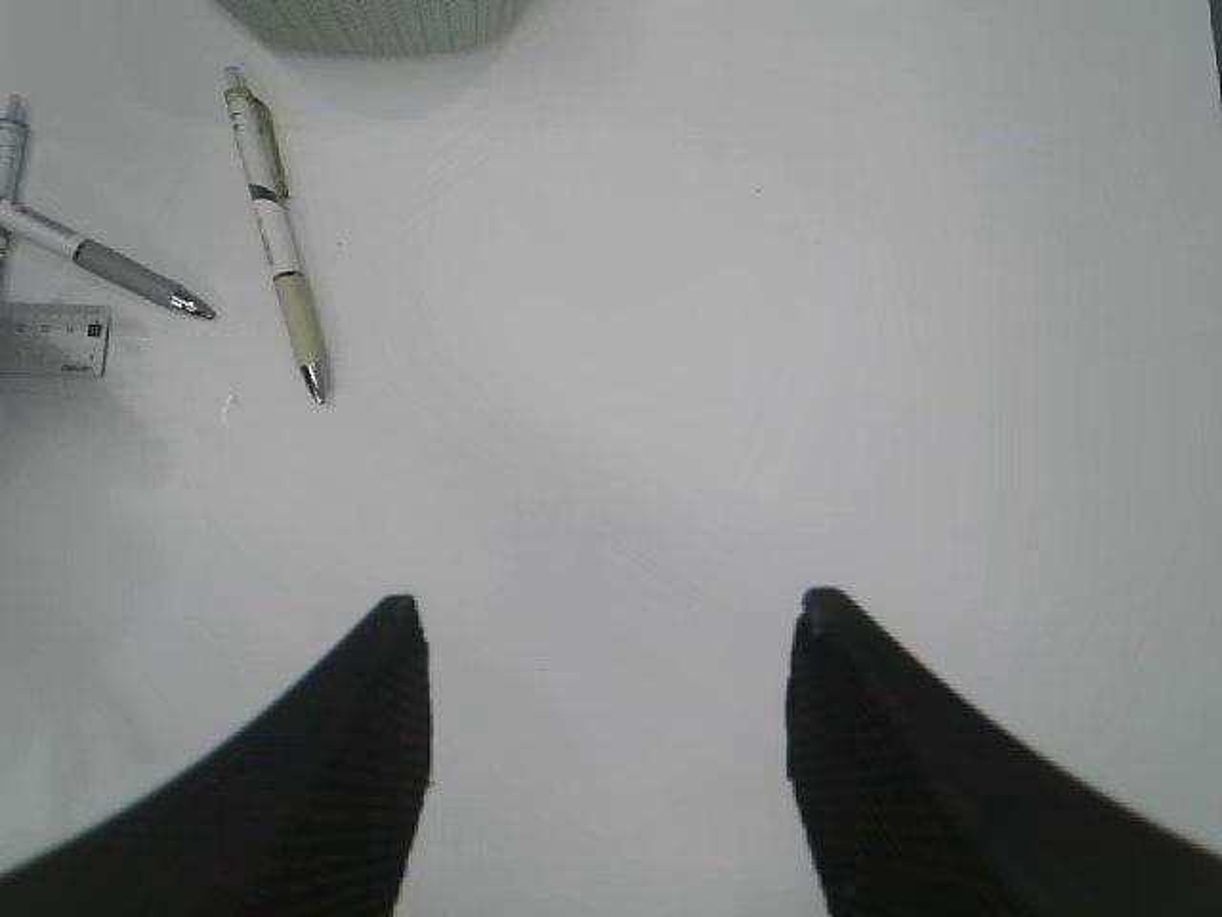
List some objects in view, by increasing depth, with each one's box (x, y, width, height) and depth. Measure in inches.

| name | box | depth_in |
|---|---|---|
| gray and white pen | [0, 199, 216, 120] | 15.0 |
| metal ruler | [0, 304, 111, 74] | 15.3 |
| gray and white pen | [0, 96, 29, 179] | 15.5 |
| beige and white pen | [225, 67, 103, 338] | 15.7 |

